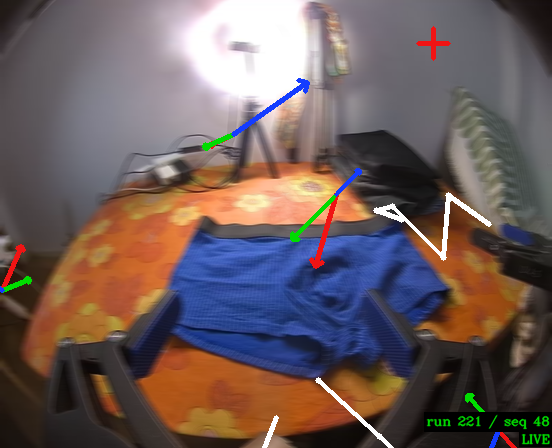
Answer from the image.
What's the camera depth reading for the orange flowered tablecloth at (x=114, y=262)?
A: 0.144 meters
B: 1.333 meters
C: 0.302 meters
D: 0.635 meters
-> C
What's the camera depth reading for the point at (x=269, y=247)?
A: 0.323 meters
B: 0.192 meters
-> A
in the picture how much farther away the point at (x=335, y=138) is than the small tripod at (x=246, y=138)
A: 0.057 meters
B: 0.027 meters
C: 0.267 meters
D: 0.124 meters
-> D
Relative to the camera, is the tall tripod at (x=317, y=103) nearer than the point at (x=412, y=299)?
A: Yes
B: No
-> B
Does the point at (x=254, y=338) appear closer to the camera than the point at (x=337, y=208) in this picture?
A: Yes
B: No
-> A
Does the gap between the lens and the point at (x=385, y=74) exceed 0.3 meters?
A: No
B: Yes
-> B
